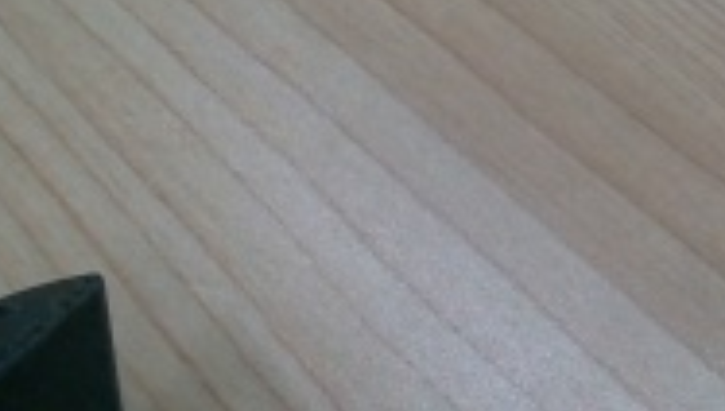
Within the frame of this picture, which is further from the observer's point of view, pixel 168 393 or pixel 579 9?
pixel 579 9

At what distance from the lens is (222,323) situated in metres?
0.104

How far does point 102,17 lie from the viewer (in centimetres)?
13.2

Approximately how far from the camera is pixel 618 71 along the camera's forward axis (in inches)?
4.64

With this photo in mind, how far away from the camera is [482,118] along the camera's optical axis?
11.6cm

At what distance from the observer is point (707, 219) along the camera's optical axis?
10.5 centimetres

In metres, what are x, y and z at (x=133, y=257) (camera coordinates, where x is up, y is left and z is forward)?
(-0.007, 0.029, 0.110)

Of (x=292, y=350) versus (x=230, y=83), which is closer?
(x=292, y=350)

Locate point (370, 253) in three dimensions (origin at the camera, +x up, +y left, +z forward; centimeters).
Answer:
(-0.6, -0.1, 10.7)

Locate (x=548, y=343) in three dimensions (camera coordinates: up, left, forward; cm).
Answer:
(-1.7, -2.2, 9.9)

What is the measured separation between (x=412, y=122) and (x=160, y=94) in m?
0.036

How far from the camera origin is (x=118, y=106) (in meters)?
0.123

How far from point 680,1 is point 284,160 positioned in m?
0.063

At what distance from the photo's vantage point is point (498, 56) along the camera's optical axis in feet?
0.397

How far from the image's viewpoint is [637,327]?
0.098 meters

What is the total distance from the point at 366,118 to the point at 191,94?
0.025 m

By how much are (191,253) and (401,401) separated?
33 mm

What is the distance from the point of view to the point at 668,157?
0.110m
